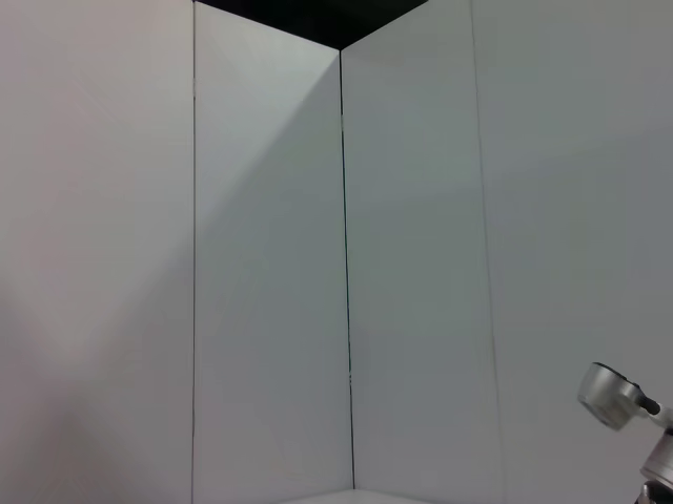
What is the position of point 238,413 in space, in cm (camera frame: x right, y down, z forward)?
(-17.8, 30.9, 125.7)

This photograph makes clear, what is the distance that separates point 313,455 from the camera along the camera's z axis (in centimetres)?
135.0

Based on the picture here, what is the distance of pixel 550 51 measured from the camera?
3.764 feet

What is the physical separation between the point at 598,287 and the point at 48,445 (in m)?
0.92

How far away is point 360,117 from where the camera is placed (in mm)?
1518

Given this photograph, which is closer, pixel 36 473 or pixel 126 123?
pixel 36 473

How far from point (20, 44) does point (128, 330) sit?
20.71 inches

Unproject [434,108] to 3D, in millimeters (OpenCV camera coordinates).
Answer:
(221, -310, 1346)

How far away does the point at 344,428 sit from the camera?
140.8 cm

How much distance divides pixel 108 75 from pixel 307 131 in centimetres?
46.7

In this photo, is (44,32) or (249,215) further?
(249,215)

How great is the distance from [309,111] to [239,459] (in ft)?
2.59

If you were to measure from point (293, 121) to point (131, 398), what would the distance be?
2.320ft

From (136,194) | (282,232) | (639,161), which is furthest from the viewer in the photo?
(282,232)

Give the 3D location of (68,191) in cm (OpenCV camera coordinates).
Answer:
(-45.1, -11.2, 112.0)

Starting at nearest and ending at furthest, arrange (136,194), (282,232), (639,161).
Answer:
(639,161), (136,194), (282,232)

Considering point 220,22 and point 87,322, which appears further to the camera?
point 220,22

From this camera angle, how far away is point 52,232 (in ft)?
3.58

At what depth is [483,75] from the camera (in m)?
1.26

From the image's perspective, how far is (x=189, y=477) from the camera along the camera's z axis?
117.4 cm

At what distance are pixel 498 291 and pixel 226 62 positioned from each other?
2.430ft

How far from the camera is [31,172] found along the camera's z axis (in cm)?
108.6

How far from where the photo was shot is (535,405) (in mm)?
1102
